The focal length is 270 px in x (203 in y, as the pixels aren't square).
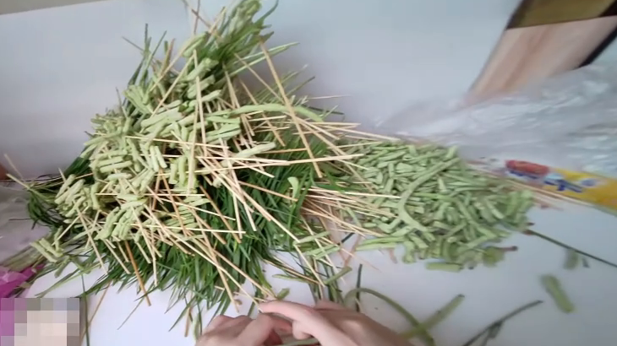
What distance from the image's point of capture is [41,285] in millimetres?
265

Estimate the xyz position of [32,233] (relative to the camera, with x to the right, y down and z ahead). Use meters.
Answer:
(-0.487, 0.133, 0.345)

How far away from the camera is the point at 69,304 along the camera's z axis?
0.808ft

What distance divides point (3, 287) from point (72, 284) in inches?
4.08

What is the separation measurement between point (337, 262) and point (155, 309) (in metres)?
0.261

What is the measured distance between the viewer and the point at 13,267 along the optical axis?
0.271 metres

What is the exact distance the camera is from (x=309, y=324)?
19.5 centimetres

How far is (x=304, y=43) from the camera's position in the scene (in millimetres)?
736

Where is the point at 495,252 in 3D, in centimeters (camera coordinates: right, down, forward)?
(23.6, 14.7, 43.3)

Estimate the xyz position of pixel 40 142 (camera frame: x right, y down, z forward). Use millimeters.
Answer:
(-826, -150, 683)

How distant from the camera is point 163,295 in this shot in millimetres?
285

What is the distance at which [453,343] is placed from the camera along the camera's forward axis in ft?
0.975

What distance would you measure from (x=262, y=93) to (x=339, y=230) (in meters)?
0.310

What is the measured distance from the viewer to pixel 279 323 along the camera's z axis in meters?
0.218

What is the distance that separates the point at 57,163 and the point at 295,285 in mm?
857

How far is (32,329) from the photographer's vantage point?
0.584ft
